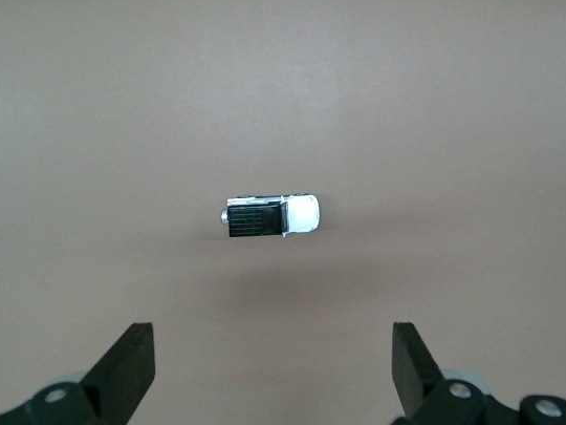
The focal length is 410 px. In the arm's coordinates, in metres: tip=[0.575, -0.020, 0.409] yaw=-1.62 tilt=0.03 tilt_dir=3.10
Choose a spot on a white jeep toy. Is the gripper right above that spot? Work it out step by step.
White jeep toy: pixel (271, 217)
Where the gripper would land: (292, 188)
Gap right in the image ≈ -0.027 m
Gap up in the image ≈ -0.031 m
Image right, in the arm's axes = (cos(yaw), sin(yaw)) = (cos(-1.62), sin(-1.62)) = (-0.049, -0.999)
Image up, in the arm's axes = (-sin(yaw), cos(yaw)) = (0.999, -0.049)
Move = gap right × image right + gap up × image up = -0.027 × (-0.049, -0.999) + (-0.031) × (0.999, -0.049) = (-0.030, 0.028) m
Target = tip + move = (0.575, -0.020) + (-0.030, 0.028) = (0.545, 0.008) m
Length of the move = √((-0.030)² + 0.028²) = 0.041 m
Lined up (within 0.02 m)? 0.041 ≥ 0.02, so no
